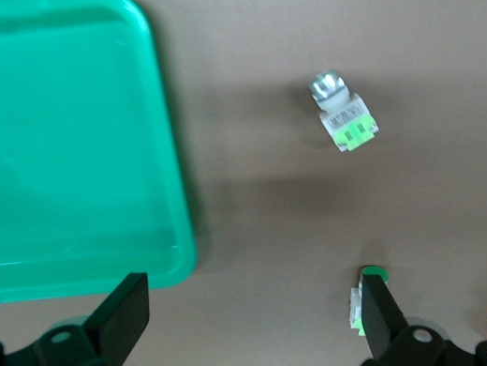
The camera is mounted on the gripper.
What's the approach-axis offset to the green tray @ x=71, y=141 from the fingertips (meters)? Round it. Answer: 0.17 m
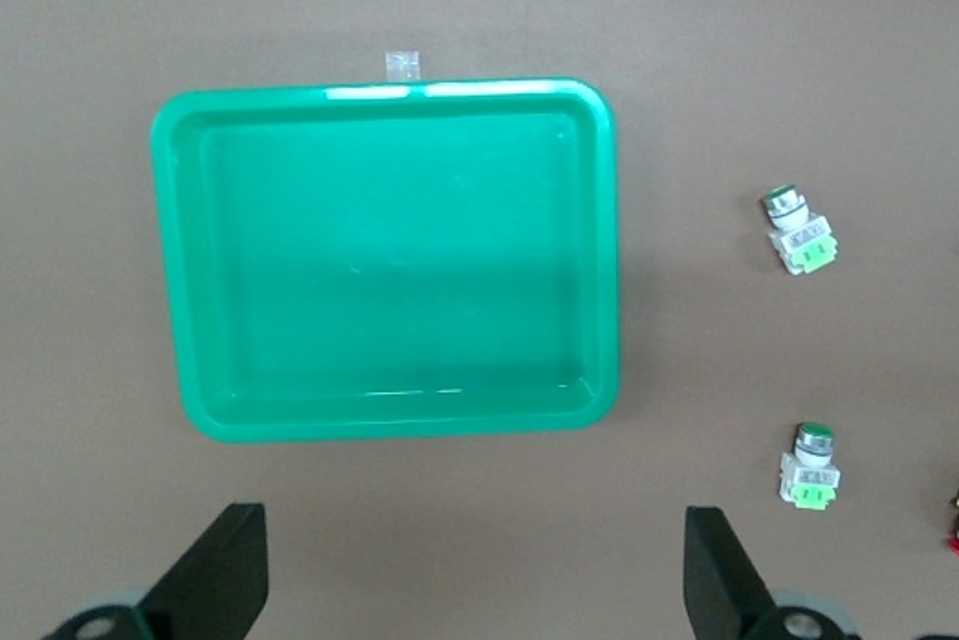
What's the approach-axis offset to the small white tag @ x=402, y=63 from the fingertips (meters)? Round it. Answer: 0.38 m
